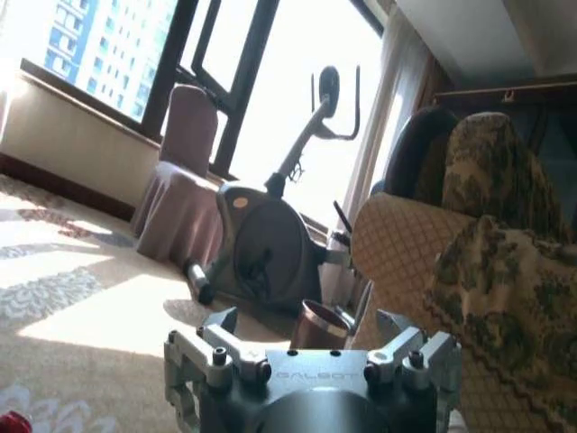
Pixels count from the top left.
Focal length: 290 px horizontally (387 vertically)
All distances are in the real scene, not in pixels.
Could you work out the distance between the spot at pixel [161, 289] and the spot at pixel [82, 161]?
It's about 3.6 ft.
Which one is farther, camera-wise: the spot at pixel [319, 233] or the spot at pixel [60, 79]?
The spot at pixel [319, 233], it's more distant.
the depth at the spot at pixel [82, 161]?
Roughly 6.5 ft from the viewpoint.
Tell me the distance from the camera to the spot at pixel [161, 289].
The spot at pixel [161, 289] sits about 4.7 ft away.
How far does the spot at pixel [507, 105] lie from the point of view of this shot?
Its depth is about 8.4 ft.
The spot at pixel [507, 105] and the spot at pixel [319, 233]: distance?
6.2 ft or so.
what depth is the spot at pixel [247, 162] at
Approximately 9.2 ft.
